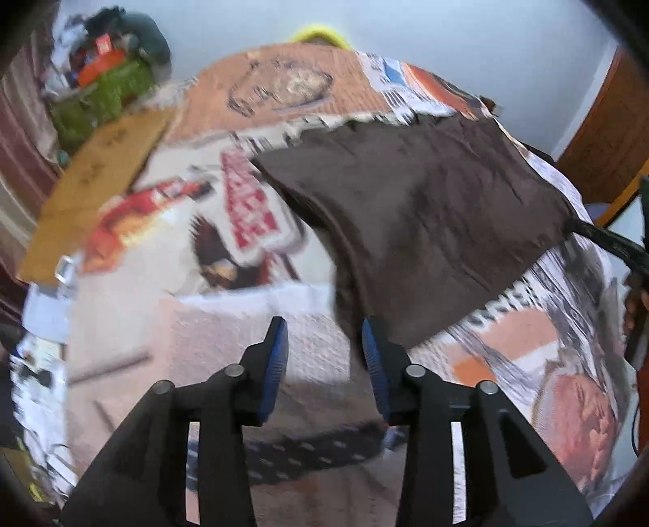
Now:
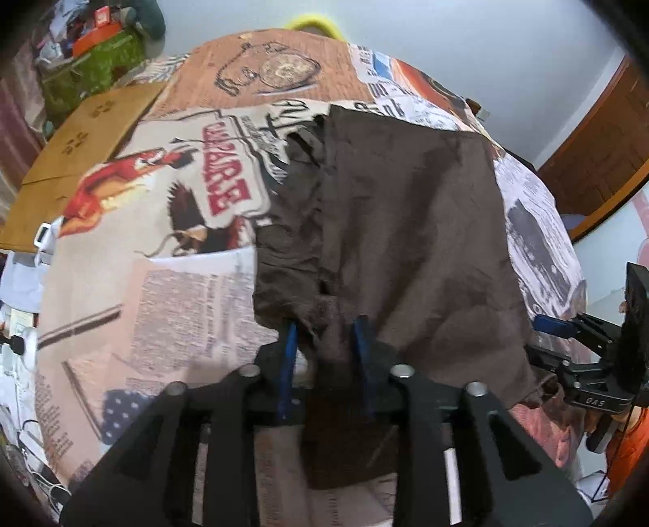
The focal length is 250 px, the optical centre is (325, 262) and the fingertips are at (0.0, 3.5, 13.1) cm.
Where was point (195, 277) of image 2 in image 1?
[226, 317]
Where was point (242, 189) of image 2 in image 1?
[269, 221]
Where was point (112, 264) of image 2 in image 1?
[138, 304]
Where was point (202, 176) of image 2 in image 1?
[224, 207]
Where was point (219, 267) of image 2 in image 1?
[250, 306]
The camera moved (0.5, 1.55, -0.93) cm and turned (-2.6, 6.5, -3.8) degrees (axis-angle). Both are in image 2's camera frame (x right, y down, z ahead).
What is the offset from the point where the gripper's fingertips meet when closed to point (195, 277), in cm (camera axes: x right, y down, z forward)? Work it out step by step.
Same point in image 1: (226, 317)
Lens distortion: too large to triangulate
Depth ≈ 16.3 cm
Right of the camera ≈ -9.4 cm
Down from the camera ≈ 1.1 cm
Offset = (right, down, depth) - fingertips = (-9.4, 1.1, 16.3) - (0.0, 3.5, 13.1) = (-9.4, -2.4, 3.2) cm
Between the fingers? no
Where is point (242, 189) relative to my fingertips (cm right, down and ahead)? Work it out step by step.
Same point in image 1: (269, 221)
Lens distortion: too large to triangulate
Depth ≈ 19.6 cm
Right of the camera ≈ -6.9 cm
Down from the camera ≈ -6.1 cm
Offset = (right, down, depth) - fingertips = (-6.9, -6.1, 19.6) - (0.0, 3.5, 13.1) = (-6.9, -9.6, 6.5) cm
Between the fingers? no
